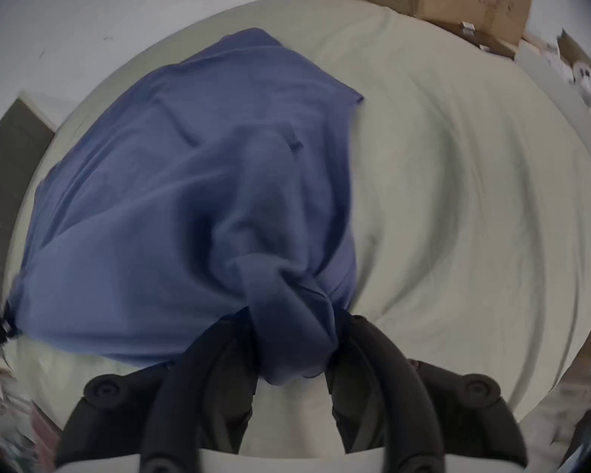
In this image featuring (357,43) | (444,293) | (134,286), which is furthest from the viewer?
(357,43)

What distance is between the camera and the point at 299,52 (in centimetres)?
18.4

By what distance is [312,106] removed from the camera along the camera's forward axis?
14.3 cm

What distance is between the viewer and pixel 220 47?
0.599 feet

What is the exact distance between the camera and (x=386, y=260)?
0.353 ft

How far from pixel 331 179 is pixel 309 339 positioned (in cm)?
9.3

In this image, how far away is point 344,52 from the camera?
6.92 inches

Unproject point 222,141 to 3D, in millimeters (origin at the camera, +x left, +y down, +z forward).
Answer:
(52, -68, 136)

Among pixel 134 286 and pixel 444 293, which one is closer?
pixel 444 293

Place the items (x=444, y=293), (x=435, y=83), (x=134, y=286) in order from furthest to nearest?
(x=435, y=83) → (x=134, y=286) → (x=444, y=293)

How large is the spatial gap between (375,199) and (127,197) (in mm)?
191

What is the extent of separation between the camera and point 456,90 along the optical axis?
14.1 centimetres

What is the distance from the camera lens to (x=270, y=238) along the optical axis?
0.383 feet

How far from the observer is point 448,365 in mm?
85

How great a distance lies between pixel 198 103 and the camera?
0.517 feet

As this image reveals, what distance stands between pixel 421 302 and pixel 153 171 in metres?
0.21

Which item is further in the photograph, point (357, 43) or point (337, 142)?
point (357, 43)

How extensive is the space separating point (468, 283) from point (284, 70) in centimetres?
22.1

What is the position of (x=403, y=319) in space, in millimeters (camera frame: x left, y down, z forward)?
(-56, 44, 97)

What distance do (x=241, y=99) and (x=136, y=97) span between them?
16.3cm

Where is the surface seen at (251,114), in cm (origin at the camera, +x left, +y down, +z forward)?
(3.4, -9.5, 14.6)

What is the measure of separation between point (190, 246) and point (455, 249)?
6.48 inches
